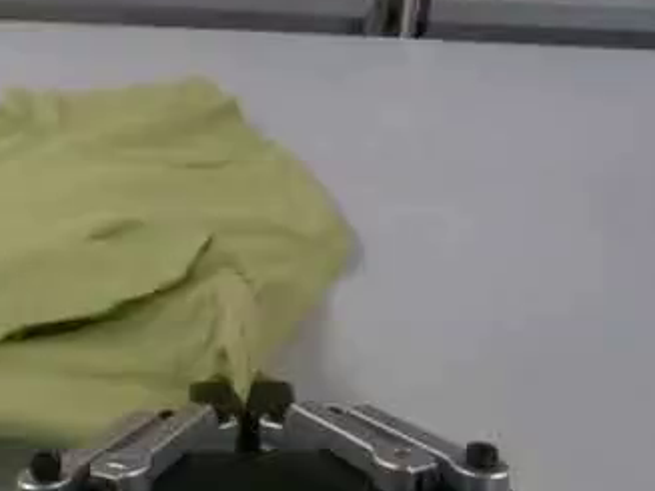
Seen from the camera, which is farther off, the point at x=523, y=123 or the point at x=59, y=261? Use a full sentence. Answer: Of the point at x=523, y=123 and the point at x=59, y=261, the camera is farther from the point at x=523, y=123.
Is the distance from the camera to the point at x=401, y=53 smaller than the distance from the camera to the point at x=427, y=341? Answer: no
Looking at this photo, what's the depth of the point at x=311, y=115? Tell me briefly. Answer: The point at x=311, y=115 is at a depth of 18.8 inches.
What's the depth to the point at x=185, y=43? Tell me briefly. Answer: The depth of the point at x=185, y=43 is 23.3 inches.
